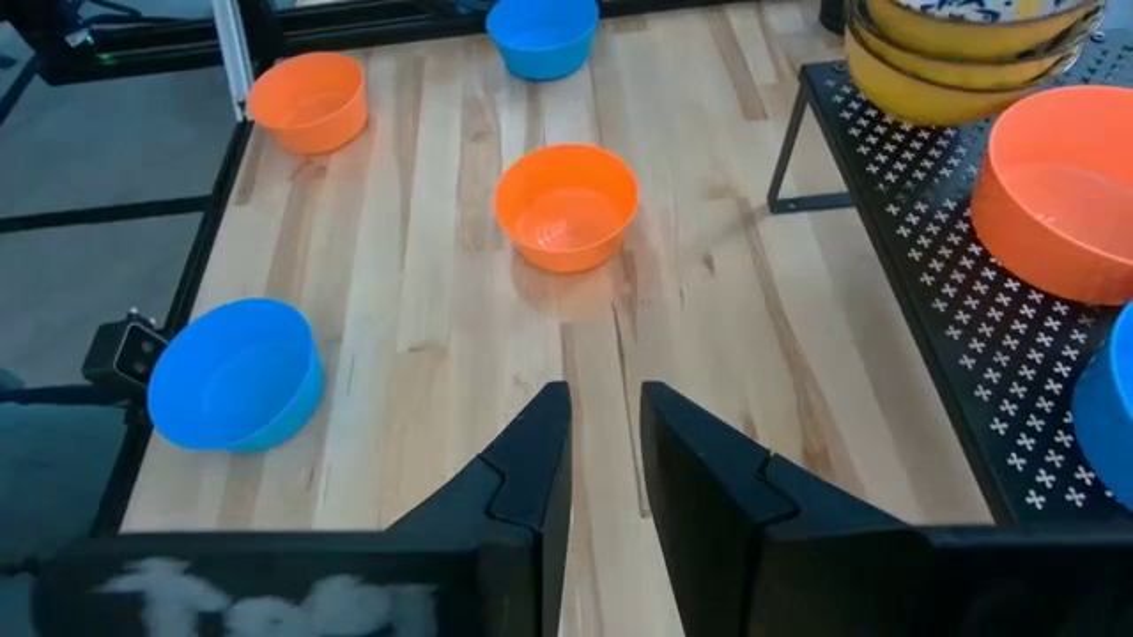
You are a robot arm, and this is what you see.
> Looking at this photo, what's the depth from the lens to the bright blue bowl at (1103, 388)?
22.1 centimetres
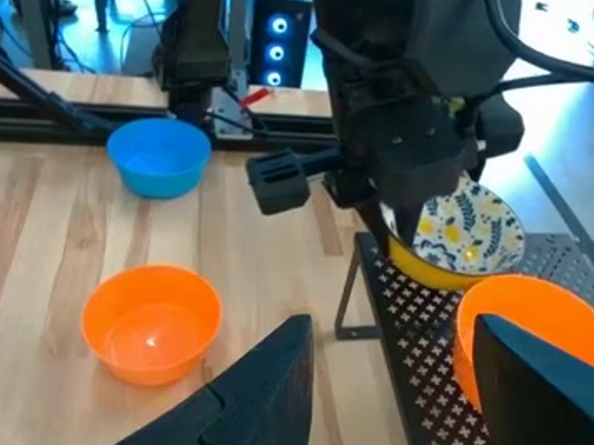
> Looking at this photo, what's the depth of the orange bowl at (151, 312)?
52.7 centimetres
